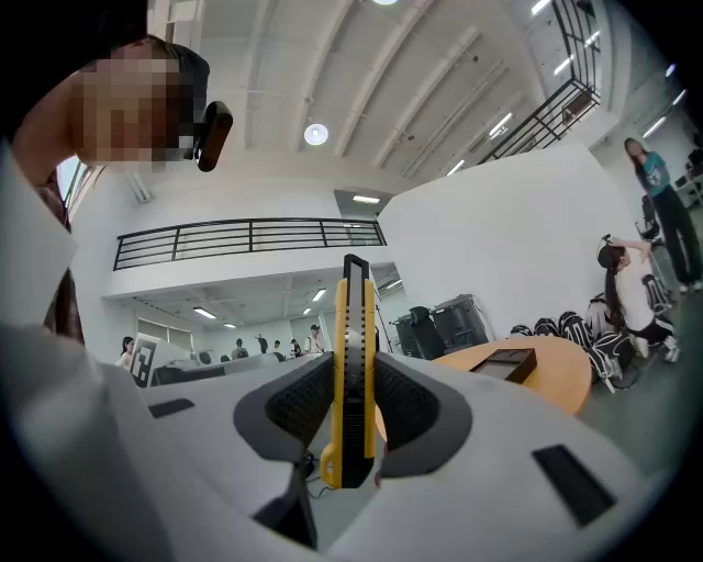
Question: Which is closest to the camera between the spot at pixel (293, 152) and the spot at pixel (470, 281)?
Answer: The closer one is the spot at pixel (470, 281).

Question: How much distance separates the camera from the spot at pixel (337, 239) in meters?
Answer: Roughly 4.1 meters.

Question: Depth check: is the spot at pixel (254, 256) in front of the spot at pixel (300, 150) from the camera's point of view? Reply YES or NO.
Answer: YES.

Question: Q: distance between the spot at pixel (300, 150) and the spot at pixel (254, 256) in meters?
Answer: 4.2 meters

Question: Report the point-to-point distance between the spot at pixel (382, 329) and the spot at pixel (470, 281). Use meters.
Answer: It's about 1.8 meters.

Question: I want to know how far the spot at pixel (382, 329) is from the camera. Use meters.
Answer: That's 3.0 meters.

